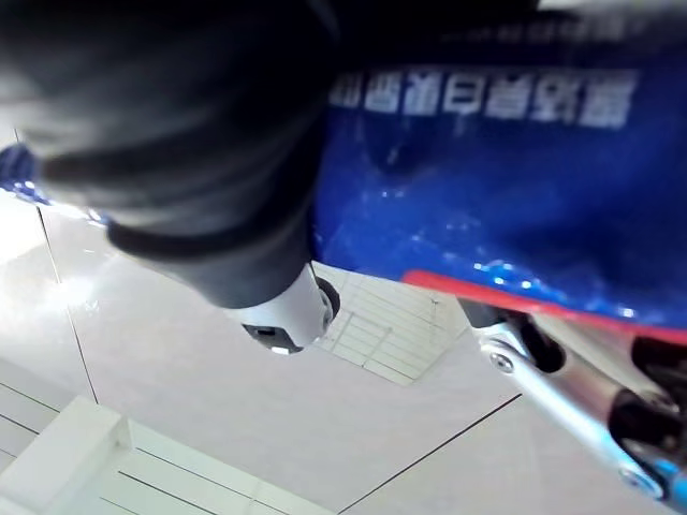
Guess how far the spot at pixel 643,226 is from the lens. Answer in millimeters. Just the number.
77
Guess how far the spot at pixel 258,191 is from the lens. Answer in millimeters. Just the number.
76
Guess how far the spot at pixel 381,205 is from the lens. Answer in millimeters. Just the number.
84
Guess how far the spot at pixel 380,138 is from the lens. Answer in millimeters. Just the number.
79
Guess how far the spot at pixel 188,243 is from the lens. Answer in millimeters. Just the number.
83
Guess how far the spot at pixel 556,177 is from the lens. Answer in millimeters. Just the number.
70
